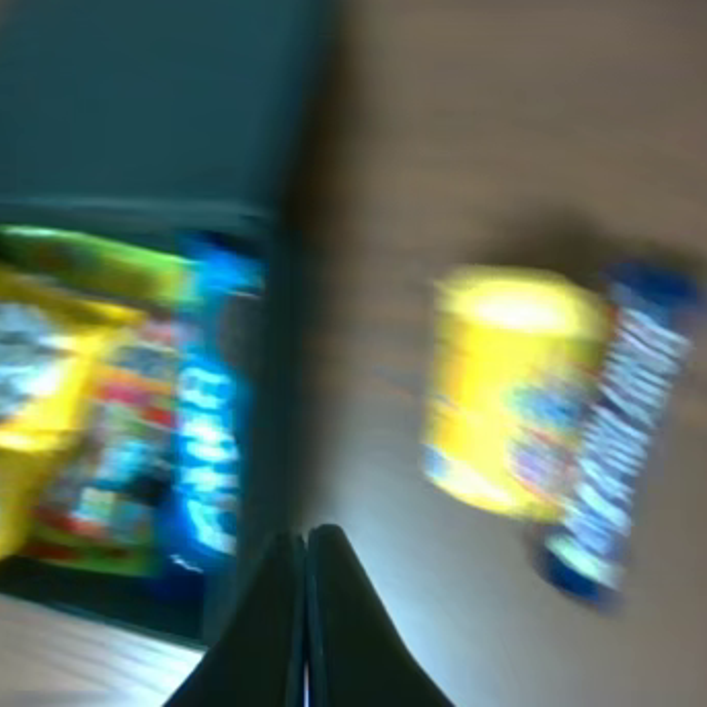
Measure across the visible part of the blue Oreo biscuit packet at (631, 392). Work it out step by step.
True size ≈ 14.3 cm
Edges: (579, 598), (663, 267)
Size in the image = √((663 − 579)² + (598 − 267)²) = 341 px
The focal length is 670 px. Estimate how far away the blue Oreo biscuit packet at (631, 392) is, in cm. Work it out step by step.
Depth = focal length × true size ÷ size in the image = 670 × 14.3 ÷ 341 = 28.1 cm
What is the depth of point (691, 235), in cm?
28.8
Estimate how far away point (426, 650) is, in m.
0.323
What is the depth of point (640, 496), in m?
0.294
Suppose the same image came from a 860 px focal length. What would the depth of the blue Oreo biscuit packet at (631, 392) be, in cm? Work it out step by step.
Depth = focal length × true size ÷ size in the image = 860 × 14.3 ÷ 341 = 36.1 cm
